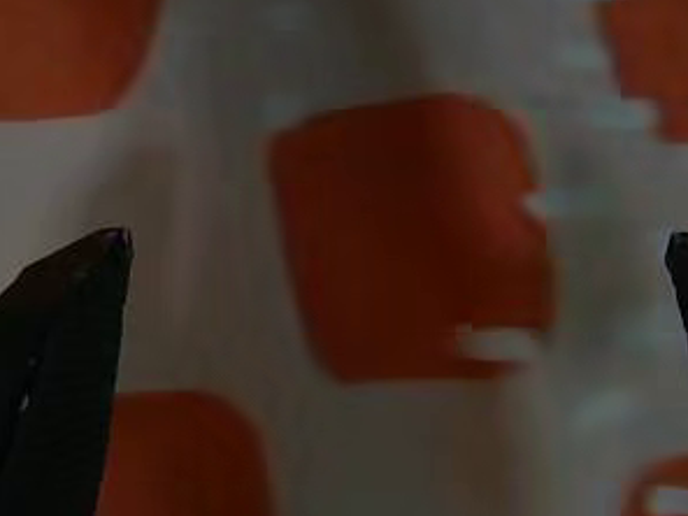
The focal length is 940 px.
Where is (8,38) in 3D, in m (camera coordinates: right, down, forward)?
(-0.058, -0.038, 0.159)

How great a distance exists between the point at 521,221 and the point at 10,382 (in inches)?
4.40

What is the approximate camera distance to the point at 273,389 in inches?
6.38

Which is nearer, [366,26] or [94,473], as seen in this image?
[94,473]

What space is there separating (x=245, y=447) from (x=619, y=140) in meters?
0.087

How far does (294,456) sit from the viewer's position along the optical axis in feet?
0.530

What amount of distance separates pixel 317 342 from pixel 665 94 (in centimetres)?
8.3

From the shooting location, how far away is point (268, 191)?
0.166 metres

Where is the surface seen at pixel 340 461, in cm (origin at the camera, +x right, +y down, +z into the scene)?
(-0.1, 3.3, 16.3)

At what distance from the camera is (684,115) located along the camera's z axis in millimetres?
181

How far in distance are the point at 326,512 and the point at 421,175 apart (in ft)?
0.195

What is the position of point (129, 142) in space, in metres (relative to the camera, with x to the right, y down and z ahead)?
(-0.037, -0.020, 0.161)

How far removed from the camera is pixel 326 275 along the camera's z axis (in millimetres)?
166

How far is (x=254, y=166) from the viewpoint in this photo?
166 mm

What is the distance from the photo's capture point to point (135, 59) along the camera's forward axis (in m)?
0.163

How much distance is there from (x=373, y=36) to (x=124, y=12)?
0.046 meters

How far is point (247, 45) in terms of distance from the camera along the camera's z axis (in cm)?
16.8

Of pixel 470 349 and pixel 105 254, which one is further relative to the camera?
pixel 470 349

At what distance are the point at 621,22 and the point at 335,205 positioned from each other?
0.069 metres

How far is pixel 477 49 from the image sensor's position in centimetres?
17.5
